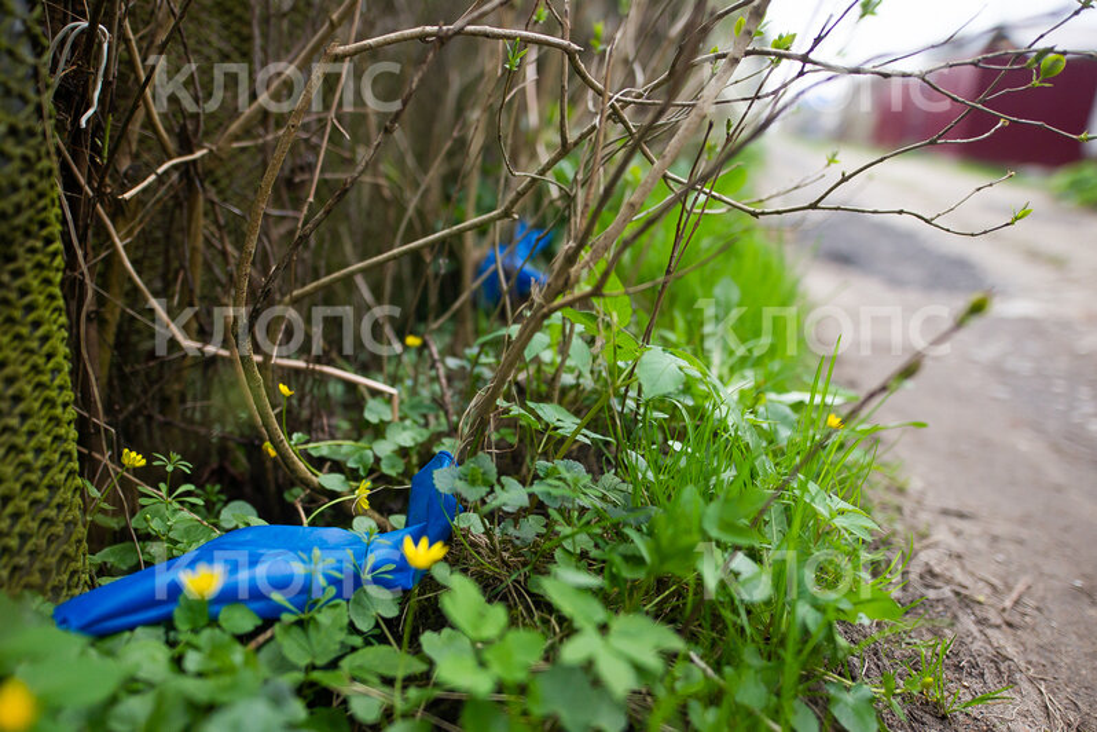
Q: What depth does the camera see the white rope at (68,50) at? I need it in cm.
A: 55.0 centimetres.
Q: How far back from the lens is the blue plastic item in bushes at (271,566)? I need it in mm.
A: 487 millimetres.
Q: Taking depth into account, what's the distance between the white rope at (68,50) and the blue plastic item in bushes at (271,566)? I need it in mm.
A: 371 millimetres.
